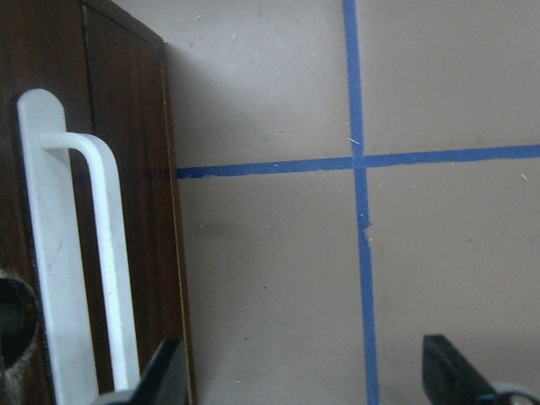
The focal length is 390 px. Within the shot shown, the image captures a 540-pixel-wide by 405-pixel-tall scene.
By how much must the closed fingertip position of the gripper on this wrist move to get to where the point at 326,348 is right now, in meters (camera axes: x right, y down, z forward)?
(0.034, 0.069, 0.179)

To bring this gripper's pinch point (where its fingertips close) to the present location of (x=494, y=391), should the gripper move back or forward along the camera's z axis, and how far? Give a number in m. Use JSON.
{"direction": "back", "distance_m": 0.049}

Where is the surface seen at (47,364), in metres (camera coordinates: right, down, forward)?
(-0.109, 0.079, 0.186)

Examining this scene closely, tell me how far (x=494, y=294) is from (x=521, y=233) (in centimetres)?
5.2

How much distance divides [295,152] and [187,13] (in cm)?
15.0

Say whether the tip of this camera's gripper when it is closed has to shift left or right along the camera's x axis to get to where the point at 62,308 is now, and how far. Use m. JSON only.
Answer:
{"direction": "left", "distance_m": 0.115}

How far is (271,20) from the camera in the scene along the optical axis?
12.61 inches

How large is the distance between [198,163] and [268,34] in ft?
0.404

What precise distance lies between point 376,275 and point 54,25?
280mm

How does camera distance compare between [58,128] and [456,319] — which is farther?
[456,319]

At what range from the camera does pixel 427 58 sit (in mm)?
302

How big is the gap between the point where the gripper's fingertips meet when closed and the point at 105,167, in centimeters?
12.0

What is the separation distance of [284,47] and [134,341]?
0.805 ft

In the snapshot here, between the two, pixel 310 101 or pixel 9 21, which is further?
pixel 310 101

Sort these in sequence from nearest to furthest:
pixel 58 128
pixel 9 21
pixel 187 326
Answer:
1. pixel 9 21
2. pixel 58 128
3. pixel 187 326

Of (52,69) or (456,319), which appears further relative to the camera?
(456,319)

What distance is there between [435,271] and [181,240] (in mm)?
217

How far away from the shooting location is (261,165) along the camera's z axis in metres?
0.333

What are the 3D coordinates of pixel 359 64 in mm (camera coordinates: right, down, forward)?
(67, -108, 312)

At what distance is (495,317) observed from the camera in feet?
1.022

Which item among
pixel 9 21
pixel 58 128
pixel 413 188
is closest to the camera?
pixel 9 21

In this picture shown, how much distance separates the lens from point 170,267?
324 millimetres

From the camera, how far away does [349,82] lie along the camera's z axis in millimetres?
314

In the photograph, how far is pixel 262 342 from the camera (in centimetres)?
34.8

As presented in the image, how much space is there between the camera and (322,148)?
1.060 ft

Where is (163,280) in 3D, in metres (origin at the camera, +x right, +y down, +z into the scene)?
(-0.089, 0.064, 0.310)

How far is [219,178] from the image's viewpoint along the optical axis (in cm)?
34.0
